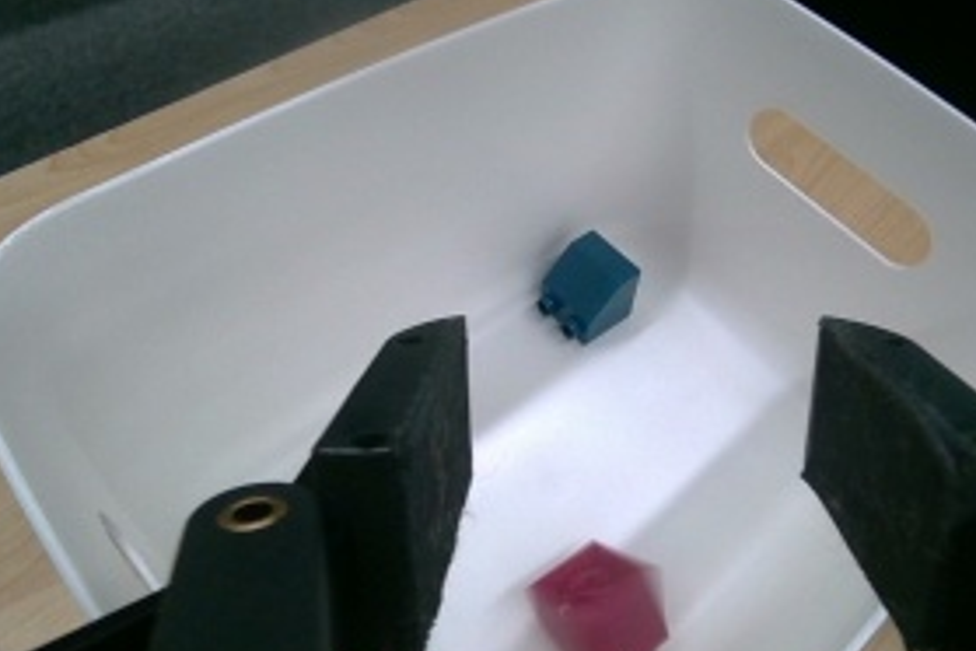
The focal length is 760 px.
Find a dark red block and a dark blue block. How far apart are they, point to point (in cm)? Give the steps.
Dark red block: pixel (603, 610), depth ~ 25.6 cm
Dark blue block: pixel (585, 285), depth ~ 32.9 cm
Gap in the image plane ~ 11.5 cm
Depth gap = 32.9 - 25.6 = 7.3 cm
Total distance = sqrt(gap in the image plane**2 + depth gap**2) = sqrt(11.5**2 + 7.3**2) = 13.6 cm
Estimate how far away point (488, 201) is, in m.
0.289
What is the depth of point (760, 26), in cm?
26.8
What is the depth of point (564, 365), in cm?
33.3
